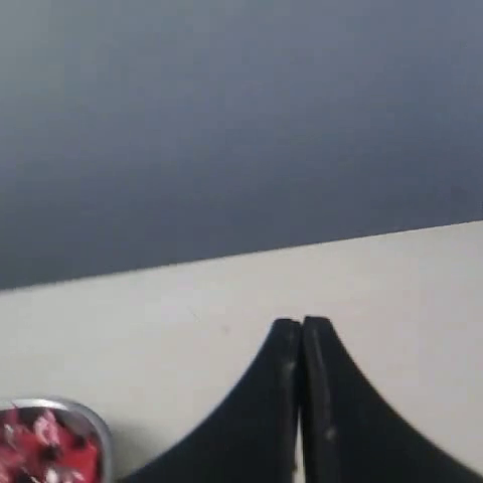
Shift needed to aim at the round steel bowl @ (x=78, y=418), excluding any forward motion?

Left 17.5 centimeters, down 21.3 centimeters

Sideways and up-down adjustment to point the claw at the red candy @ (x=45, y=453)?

Left 19.2 centimeters, down 22.5 centimeters

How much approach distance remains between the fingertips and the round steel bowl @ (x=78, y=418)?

21.6 centimeters

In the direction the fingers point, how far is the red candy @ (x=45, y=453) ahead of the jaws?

19.3 centimeters

